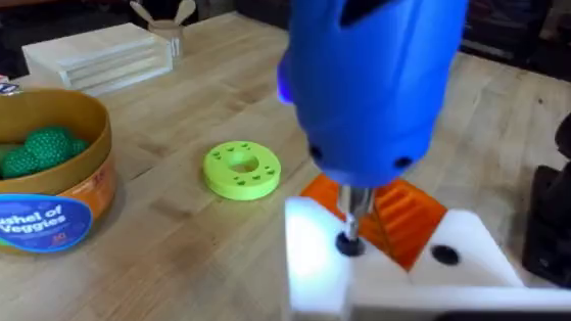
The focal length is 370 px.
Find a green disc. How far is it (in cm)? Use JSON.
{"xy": [240, 163], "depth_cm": 43.6}
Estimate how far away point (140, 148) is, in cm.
45.9
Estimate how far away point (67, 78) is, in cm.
51.7
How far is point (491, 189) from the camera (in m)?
0.454
